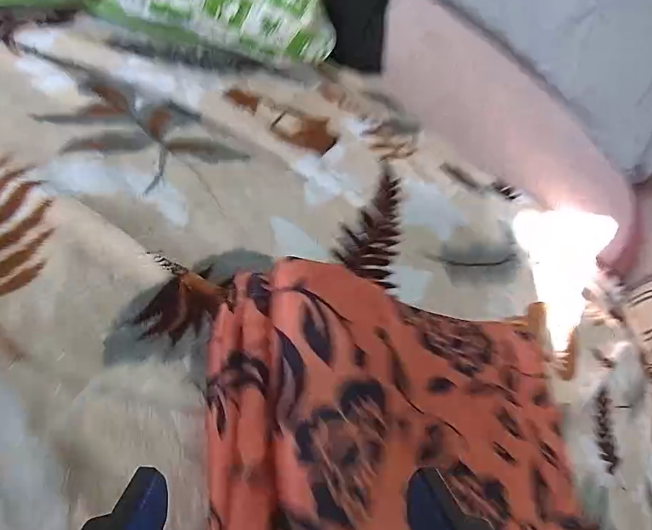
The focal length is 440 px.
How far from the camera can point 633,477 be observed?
413 millimetres

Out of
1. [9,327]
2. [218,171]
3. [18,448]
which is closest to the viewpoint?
[18,448]

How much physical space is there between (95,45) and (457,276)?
0.40 meters

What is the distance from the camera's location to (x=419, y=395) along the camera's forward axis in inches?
8.51

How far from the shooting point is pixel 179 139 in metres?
0.32

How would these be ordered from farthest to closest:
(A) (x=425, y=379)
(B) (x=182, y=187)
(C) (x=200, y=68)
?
(C) (x=200, y=68)
(B) (x=182, y=187)
(A) (x=425, y=379)

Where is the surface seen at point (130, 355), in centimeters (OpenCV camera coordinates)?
(-9.0, 4.0, 18.8)

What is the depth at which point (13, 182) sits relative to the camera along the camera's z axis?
0.697 ft

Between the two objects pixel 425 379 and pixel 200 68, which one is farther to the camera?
pixel 200 68

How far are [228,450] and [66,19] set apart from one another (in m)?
0.44

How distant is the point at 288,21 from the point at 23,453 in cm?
41.9

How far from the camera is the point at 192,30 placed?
0.38 m

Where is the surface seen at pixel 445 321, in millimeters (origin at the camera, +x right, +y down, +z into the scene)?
(79, 35, 282)

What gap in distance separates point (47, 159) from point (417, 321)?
256 millimetres

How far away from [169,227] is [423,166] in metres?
0.37

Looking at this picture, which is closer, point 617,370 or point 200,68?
point 200,68

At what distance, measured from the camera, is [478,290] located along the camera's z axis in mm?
434

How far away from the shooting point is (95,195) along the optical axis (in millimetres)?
241

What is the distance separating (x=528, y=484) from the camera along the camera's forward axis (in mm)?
210

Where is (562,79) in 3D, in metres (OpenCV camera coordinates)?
(0.429, -0.359, 0.677)

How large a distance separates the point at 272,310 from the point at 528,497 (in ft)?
0.57

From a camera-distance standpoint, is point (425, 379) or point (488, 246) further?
point (488, 246)

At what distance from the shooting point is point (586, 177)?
69.7 centimetres
